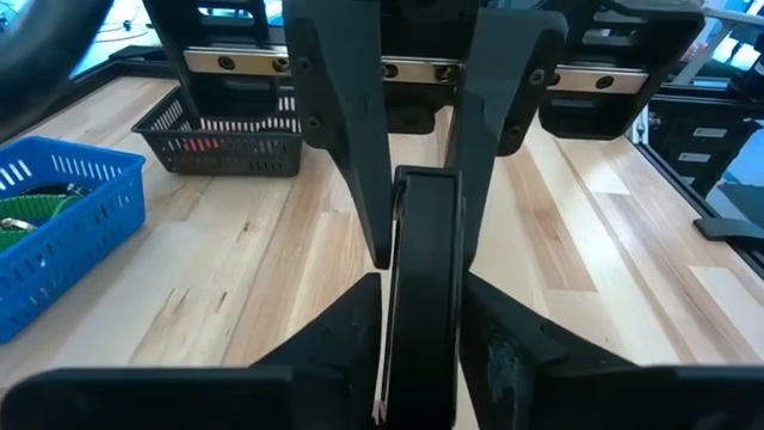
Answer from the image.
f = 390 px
- How far is the fingertip position from the blue basket seen at 56,255? I need it in cm. Tell me briefly.
- Roughly 25.5 cm.
- Please say whether the black basket seen at 199,145 lies to the right of the robot's hand.
- Nope
- What is the remaining forward travel for the fingers to reach the black basket seen at 199,145? I need it in cm. Tell me briefly.
- 25.5 cm or so.
